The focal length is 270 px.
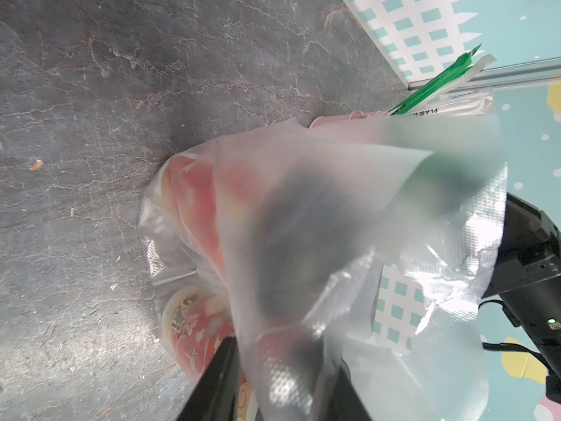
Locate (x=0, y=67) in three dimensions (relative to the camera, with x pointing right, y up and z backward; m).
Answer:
(-0.187, 0.089, -0.167)

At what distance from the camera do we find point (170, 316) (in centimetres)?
25.3

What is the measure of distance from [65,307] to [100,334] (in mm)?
40

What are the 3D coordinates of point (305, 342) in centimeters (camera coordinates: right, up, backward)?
(0.7, -3.6, -7.9)

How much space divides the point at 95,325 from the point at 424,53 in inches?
29.34

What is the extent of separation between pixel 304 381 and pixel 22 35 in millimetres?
260

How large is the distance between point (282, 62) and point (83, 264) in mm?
313

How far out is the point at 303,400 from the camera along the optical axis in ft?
0.241

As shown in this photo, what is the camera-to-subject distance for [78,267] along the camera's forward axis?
216 mm

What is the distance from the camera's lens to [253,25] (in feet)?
1.012

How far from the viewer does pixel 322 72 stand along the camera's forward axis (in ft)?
1.371

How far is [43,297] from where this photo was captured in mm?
202

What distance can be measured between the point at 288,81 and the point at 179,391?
1.280 feet

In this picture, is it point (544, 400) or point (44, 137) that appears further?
point (544, 400)

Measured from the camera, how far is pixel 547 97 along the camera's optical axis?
0.572m

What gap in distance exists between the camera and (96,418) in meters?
0.243

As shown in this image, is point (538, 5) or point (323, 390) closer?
point (323, 390)

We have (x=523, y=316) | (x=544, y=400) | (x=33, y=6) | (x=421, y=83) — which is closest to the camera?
(x=33, y=6)

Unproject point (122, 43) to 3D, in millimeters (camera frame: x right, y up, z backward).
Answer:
(-134, 132, -215)

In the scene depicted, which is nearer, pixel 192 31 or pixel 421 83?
pixel 192 31

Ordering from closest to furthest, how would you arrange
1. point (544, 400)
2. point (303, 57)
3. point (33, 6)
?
point (33, 6) < point (303, 57) < point (544, 400)

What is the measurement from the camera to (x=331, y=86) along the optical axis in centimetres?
44.1
